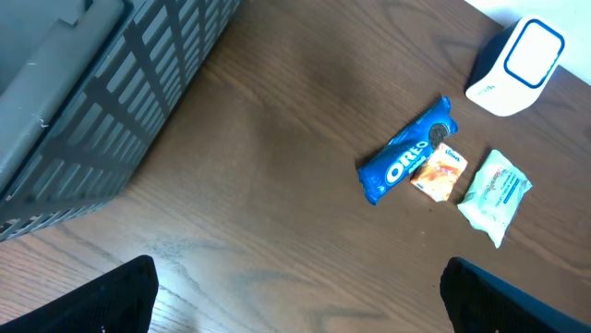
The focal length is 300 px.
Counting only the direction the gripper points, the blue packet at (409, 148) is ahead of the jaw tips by 12.2 in.
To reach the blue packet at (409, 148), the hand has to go right.
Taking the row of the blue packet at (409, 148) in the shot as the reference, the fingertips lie below it.
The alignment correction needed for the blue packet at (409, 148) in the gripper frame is 6.1 in right and 3.4 in down.
